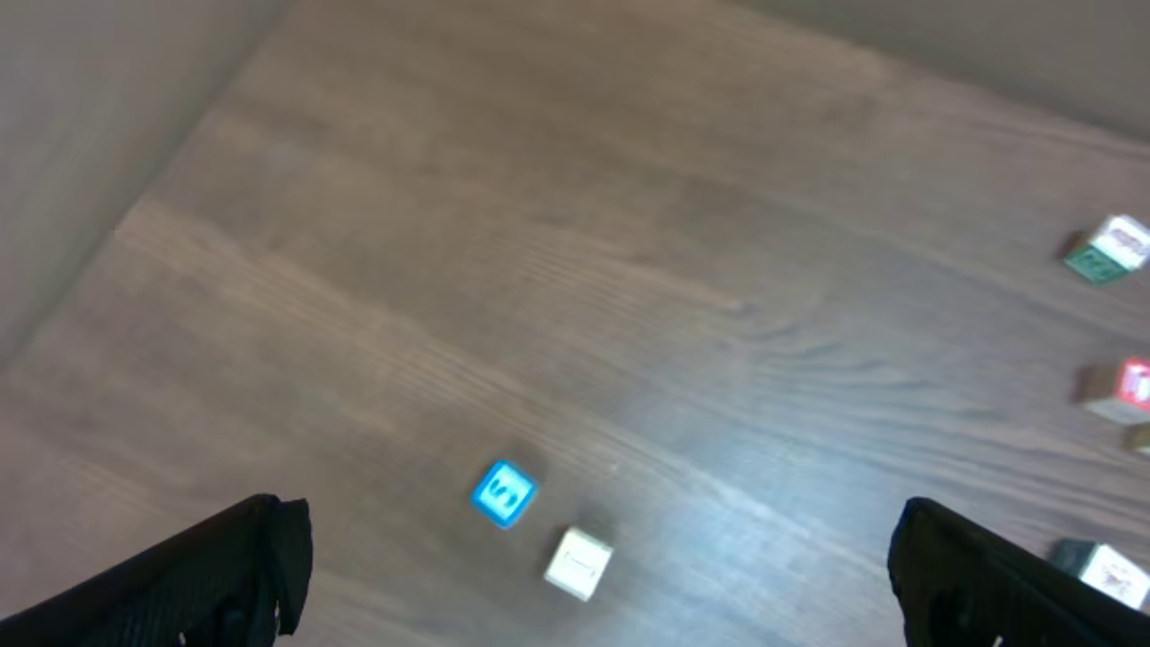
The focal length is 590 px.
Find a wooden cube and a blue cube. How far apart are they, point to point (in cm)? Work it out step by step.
Wooden cube: at (1116, 392), depth ≈ 36.6 cm
Blue cube: at (505, 493), depth ≈ 35.7 cm
Offset across the image ≈ 39.0 cm
Depth offset = 36.6 - 35.7 = 0.9 cm
Total distance = √(offset across the image² + depth offset²) = √(39.0² + 0.9²) = 39.0 cm
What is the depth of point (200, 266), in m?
0.444
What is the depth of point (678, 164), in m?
0.455
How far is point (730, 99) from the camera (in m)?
0.471
